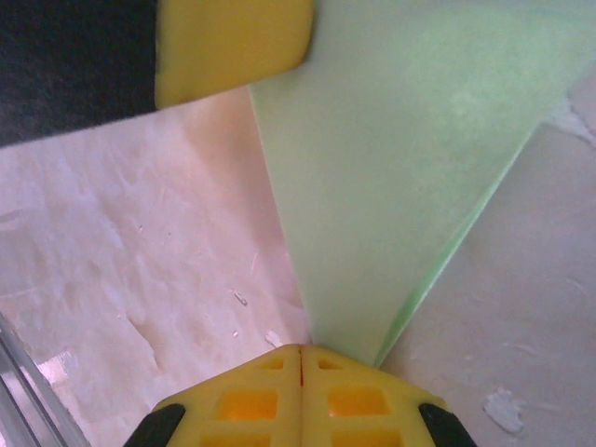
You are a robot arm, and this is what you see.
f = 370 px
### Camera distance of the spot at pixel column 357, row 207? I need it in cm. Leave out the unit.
8.3

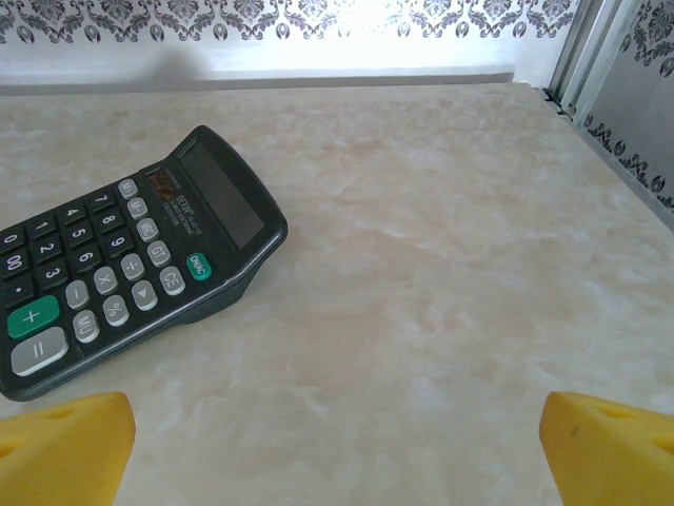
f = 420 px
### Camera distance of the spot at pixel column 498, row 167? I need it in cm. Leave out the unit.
32.4

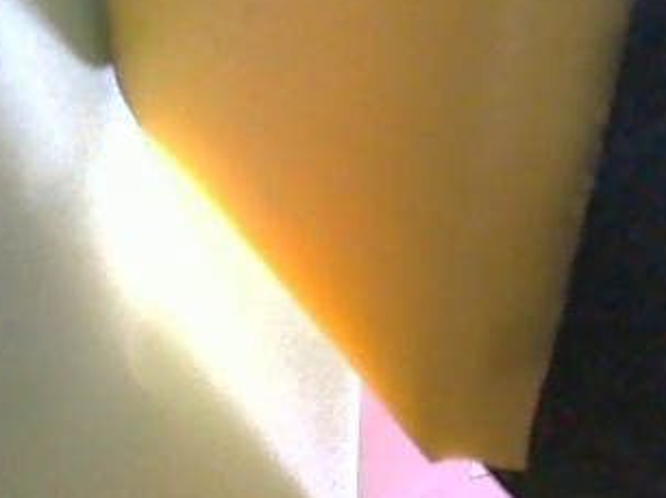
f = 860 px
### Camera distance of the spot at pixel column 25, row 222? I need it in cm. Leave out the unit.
6.0

